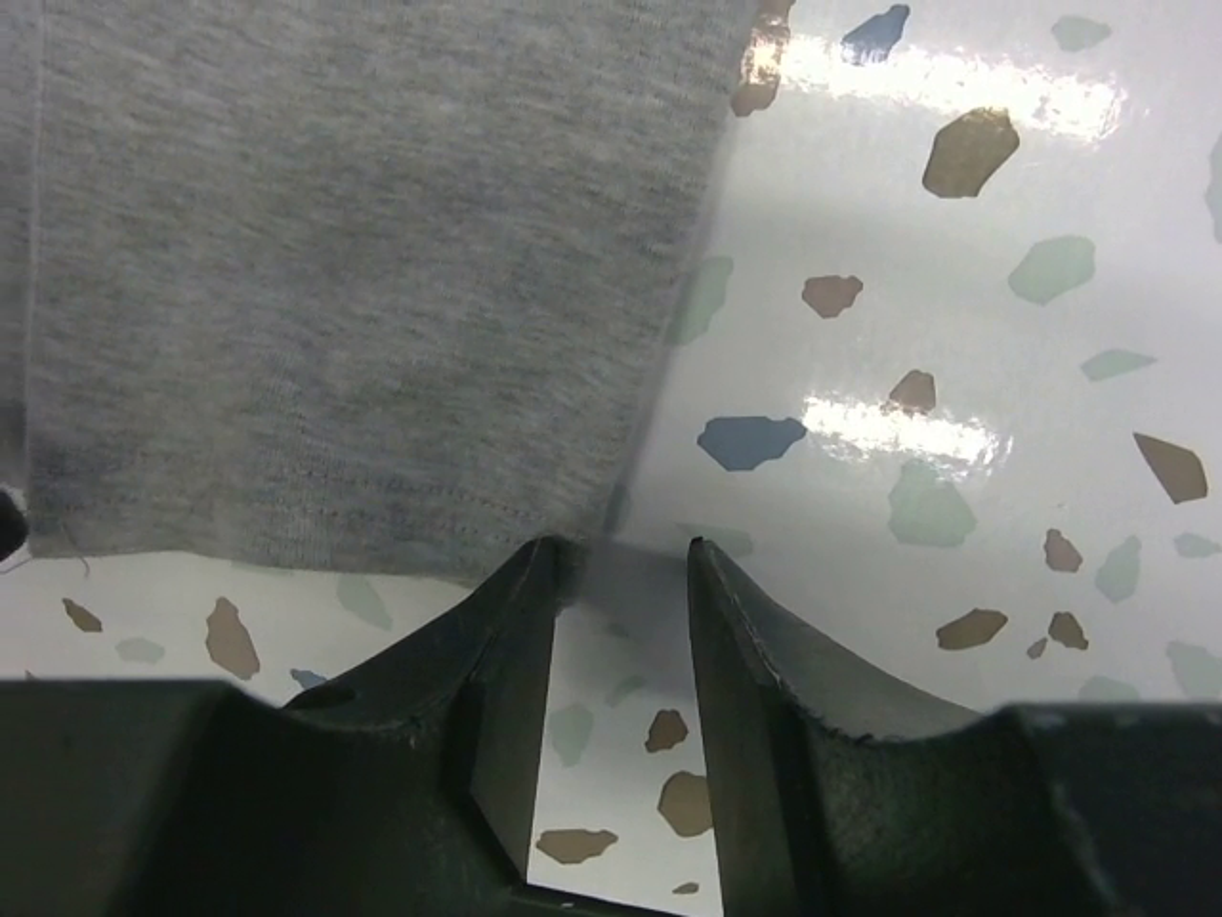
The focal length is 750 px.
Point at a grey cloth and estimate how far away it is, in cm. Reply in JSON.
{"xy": [363, 247], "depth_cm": 13.4}
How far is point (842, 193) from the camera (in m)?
0.127
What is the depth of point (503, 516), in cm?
15.0
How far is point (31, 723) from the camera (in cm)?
3.2
